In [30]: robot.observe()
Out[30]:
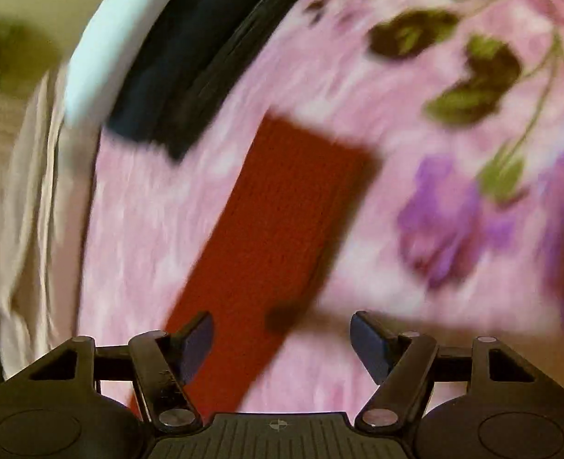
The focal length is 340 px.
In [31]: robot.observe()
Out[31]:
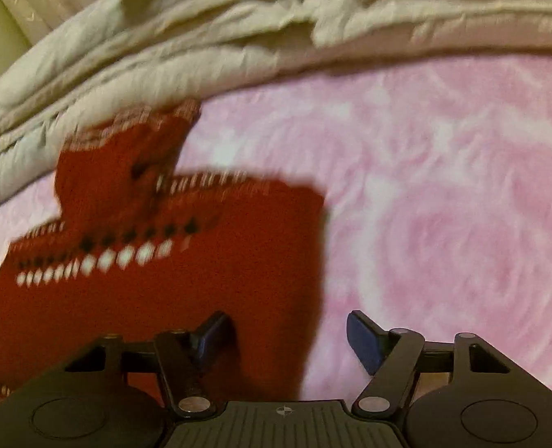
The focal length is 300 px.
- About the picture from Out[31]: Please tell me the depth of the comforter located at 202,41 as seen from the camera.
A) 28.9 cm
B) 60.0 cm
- A
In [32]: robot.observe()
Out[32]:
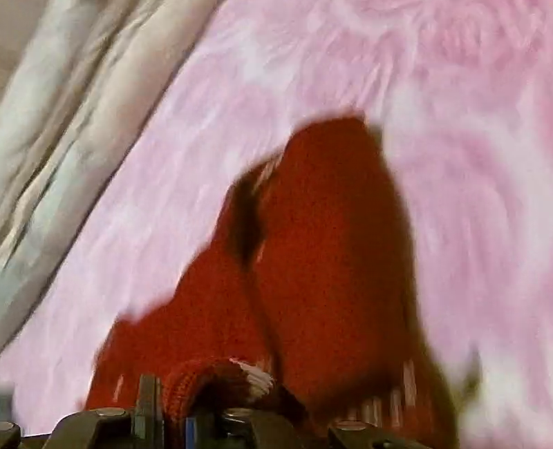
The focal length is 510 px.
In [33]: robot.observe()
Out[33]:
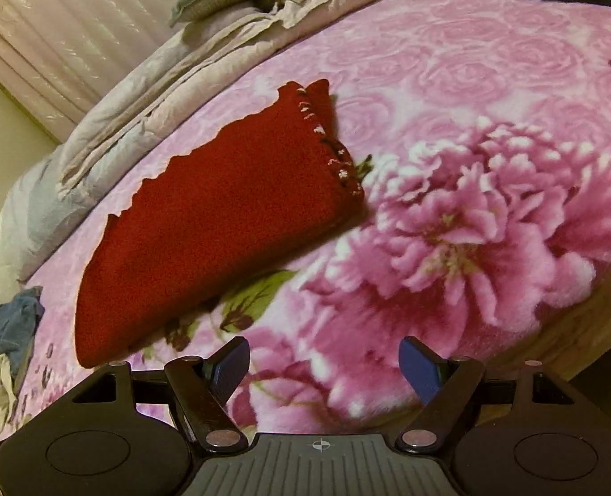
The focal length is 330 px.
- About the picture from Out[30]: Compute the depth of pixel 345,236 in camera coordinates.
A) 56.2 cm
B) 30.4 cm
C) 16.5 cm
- C
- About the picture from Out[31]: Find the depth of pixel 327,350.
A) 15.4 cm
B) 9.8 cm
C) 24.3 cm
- A
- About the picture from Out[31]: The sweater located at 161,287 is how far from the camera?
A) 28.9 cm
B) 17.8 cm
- B
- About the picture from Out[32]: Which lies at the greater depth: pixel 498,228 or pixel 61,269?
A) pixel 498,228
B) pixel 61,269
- B
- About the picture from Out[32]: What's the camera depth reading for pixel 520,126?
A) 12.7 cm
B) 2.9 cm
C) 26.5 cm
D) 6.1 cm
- C
